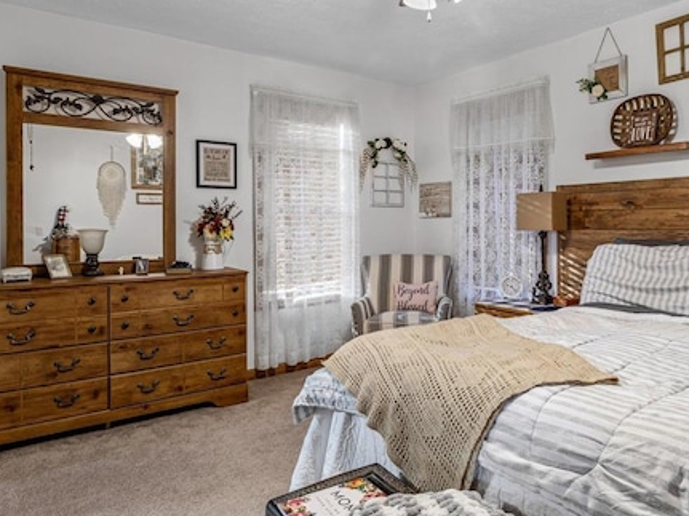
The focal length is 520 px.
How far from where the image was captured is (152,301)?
3.40 meters

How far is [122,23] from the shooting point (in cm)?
362

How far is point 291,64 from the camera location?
14.3 ft

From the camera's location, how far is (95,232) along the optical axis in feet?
11.6

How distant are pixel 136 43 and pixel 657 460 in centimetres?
389

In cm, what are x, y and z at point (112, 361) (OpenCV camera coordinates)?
(-135, 61, 328)

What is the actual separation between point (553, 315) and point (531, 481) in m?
1.44

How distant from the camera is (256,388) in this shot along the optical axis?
13.2 feet

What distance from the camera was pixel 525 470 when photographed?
4.40 feet

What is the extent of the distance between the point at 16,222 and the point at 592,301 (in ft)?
11.4

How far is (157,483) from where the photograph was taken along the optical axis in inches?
103

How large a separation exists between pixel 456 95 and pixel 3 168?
3338 mm

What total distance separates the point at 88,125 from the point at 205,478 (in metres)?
2.37

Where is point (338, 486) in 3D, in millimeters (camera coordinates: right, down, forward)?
(-12, 655, 1531)

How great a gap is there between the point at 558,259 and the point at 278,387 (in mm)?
2271

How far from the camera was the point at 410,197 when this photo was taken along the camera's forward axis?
5025 mm

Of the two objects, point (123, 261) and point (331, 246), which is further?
point (331, 246)

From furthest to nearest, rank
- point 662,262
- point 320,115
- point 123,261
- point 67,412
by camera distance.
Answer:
point 320,115
point 123,261
point 67,412
point 662,262

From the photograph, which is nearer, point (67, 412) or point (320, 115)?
point (67, 412)

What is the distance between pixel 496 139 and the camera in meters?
4.07

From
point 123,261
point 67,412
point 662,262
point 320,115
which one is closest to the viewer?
point 662,262

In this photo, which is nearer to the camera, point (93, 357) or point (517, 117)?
point (93, 357)

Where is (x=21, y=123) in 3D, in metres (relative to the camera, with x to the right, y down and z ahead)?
(-1.94, -0.82, 3.41)
